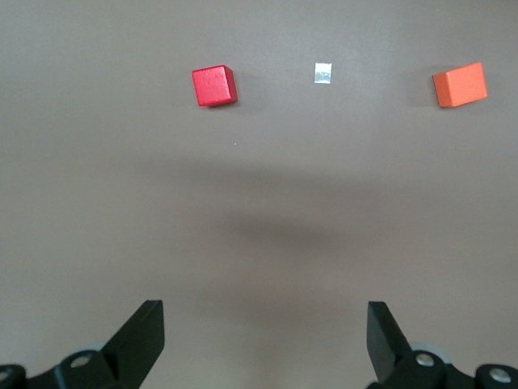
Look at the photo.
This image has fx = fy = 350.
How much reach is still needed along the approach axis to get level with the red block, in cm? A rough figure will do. 34 centimetres.
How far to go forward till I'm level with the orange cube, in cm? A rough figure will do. 33 centimetres.
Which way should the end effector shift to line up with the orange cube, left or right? Right.
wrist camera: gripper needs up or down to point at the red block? Up.
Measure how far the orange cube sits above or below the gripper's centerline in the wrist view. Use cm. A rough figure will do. 17 centimetres up.
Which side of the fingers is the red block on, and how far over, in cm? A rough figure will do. 9 centimetres left.
